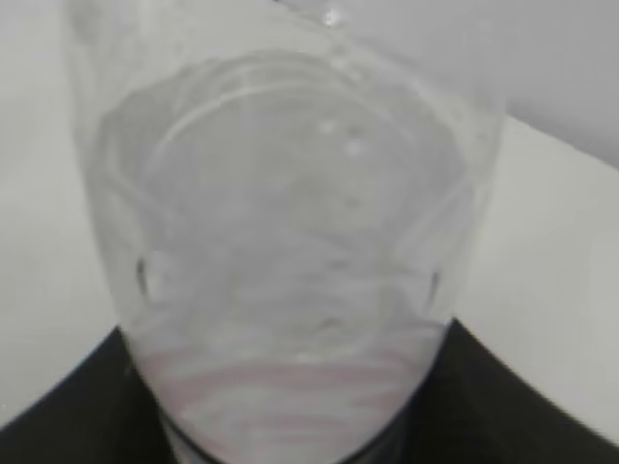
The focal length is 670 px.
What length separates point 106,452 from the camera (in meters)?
0.074

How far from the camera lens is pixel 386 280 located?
31.6cm

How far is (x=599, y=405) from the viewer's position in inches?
11.02

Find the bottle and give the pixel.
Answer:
(280,220)

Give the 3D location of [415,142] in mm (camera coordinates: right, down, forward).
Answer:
(63, -53, 398)

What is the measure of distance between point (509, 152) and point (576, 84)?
6.1cm

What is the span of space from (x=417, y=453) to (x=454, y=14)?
384 mm

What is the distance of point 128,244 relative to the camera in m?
0.316

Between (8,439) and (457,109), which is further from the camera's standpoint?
(457,109)

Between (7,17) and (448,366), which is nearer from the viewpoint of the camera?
(448,366)

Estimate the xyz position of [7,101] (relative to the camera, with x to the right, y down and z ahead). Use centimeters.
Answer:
(-18.4, -8.0, 40.5)

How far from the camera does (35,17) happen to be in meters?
0.493

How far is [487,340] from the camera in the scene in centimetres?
30.0

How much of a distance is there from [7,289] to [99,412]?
0.240 metres

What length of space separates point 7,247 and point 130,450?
26.0cm

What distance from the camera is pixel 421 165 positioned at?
381 millimetres

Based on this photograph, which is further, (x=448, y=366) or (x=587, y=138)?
(x=587, y=138)

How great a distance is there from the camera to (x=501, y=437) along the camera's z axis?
7.5cm
